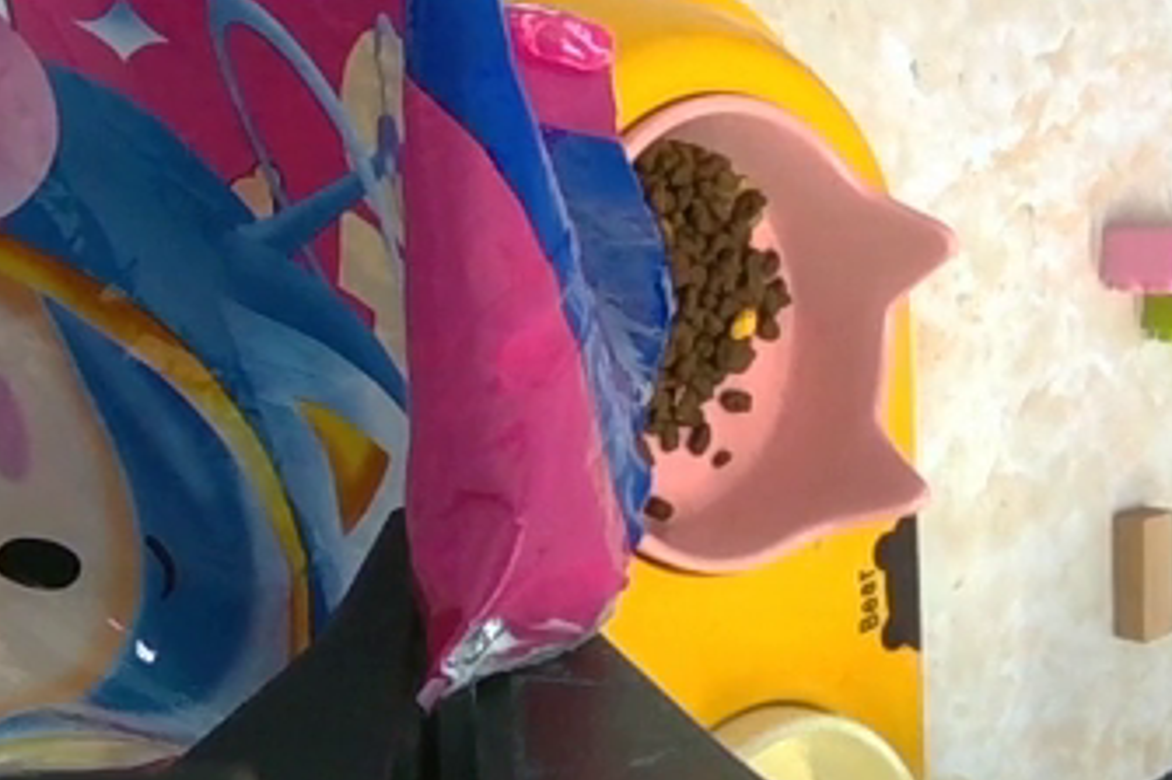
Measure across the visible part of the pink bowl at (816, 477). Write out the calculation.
Physical size ≈ 11.9 cm
Edges: (785, 113), (804, 539)
Apparent size = √((804 - 785)² + (539 - 113)²) = 426 px
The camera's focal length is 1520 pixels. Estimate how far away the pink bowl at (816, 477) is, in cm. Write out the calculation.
Depth = focal length · physical size / apparent size = 1520 · 11.9 / 426 = 42.5 cm
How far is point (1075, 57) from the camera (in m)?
0.570
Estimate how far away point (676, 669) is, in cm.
40.4
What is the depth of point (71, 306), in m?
0.175
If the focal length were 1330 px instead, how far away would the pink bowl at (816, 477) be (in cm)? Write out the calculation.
Depth = focal length · physical size / apparent size = 1330 · 11.9 / 426 = 37.2 cm
